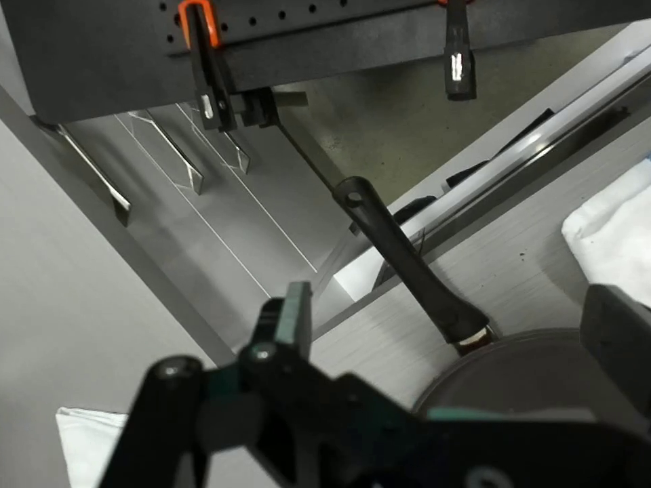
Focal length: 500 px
- Tell me which of point x=56, y=222 and point x=164, y=43 is more distant from the lens.
= point x=56, y=222
- What distance is point x=207, y=119 from the camera at, in centimeters? Just the number.
= 45.7
- As seen in the photo, which lies farther from the camera: point x=308, y=218 or point x=93, y=61?
= point x=308, y=218
- If I drew a straight line from point x=483, y=242 to point x=93, y=61, how long would it be, in centimeters? Just the number.
= 42.0
